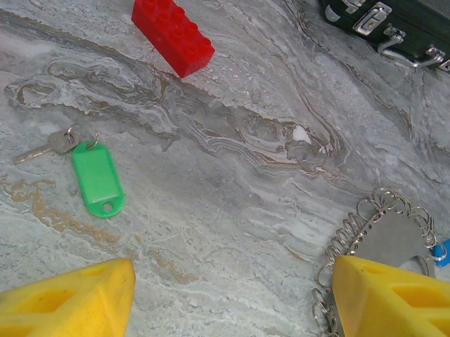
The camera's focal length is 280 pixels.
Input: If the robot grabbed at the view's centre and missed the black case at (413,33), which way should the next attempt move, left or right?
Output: Right
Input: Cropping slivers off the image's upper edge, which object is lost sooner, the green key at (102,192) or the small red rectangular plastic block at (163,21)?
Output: The small red rectangular plastic block
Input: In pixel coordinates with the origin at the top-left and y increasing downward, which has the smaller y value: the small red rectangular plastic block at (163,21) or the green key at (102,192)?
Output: The small red rectangular plastic block
